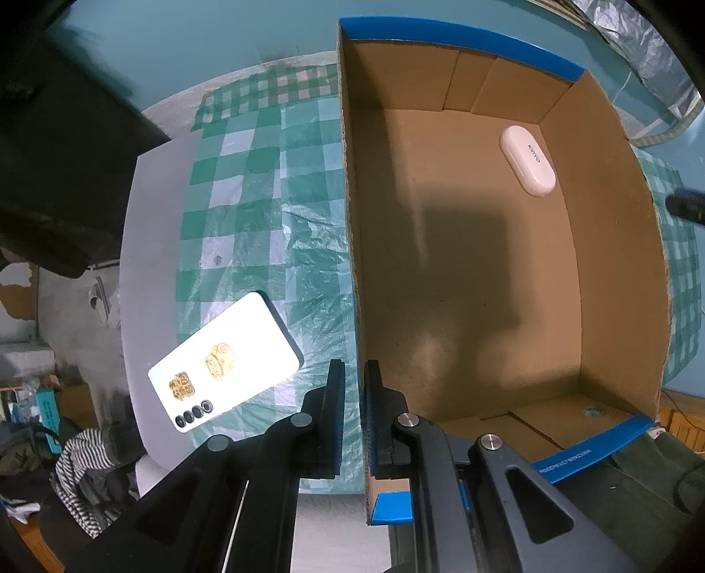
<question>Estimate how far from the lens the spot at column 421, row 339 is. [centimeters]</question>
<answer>It's about 20.4 centimeters away.</answer>
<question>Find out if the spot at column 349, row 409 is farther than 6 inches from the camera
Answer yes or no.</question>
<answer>yes</answer>
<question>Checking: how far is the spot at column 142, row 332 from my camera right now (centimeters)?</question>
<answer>22.0 centimeters, roughly.</answer>
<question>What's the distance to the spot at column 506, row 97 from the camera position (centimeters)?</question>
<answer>I'd say 17.6 centimeters.</answer>
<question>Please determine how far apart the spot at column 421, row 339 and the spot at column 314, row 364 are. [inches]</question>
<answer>It comes to 3.4 inches.</answer>
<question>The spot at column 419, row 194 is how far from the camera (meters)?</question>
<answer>0.211 meters or so.</answer>
